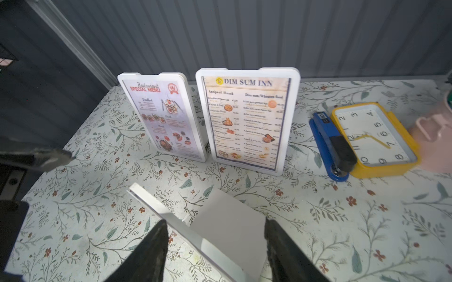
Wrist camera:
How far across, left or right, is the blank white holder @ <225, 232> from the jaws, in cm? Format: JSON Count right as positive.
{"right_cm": 1.1}
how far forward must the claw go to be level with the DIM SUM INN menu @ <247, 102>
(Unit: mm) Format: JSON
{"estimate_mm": 213}
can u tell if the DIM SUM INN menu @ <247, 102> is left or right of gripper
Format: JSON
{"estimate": "right"}
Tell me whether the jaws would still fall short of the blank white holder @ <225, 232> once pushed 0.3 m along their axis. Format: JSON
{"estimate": false}
